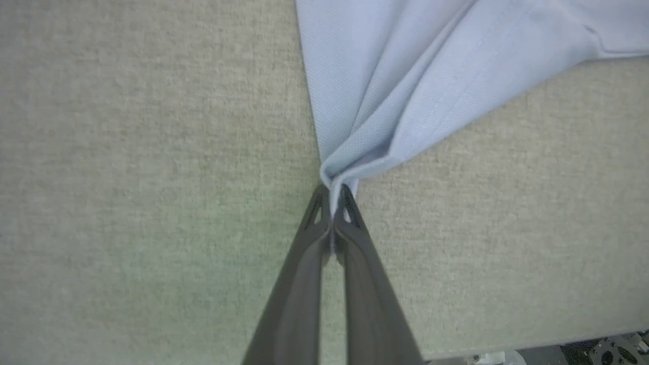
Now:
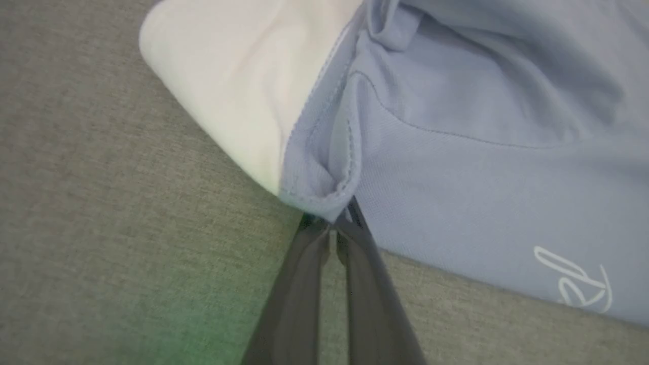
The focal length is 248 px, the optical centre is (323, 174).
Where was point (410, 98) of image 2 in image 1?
out of view
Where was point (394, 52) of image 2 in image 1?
out of view
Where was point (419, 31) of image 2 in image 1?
out of view
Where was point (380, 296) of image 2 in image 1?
on the gripper
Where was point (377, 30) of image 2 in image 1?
out of view
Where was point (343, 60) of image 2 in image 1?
out of view
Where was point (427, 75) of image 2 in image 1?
out of view
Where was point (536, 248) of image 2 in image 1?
out of view
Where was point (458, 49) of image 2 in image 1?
out of view
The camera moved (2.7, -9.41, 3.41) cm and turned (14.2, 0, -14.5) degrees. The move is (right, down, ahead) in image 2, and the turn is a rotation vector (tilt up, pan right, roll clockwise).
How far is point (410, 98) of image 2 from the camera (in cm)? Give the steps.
Match in image 1: out of view, so can't triangulate
Depth by eye ≈ 10.5 cm
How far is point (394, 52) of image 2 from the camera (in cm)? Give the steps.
Match in image 1: out of view, so can't triangulate
Depth by eye ≈ 10.9 cm
